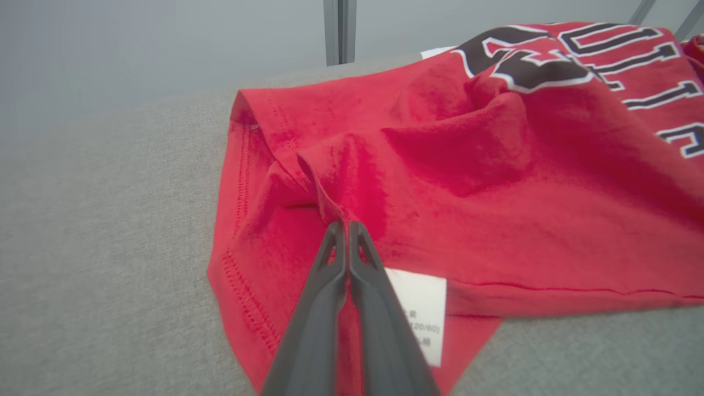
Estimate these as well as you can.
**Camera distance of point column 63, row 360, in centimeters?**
10.0 cm

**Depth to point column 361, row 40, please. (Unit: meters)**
0.573 m

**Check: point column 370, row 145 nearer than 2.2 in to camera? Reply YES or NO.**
NO

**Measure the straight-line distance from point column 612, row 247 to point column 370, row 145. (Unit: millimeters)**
127 mm

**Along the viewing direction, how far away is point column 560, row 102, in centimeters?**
13.3 cm

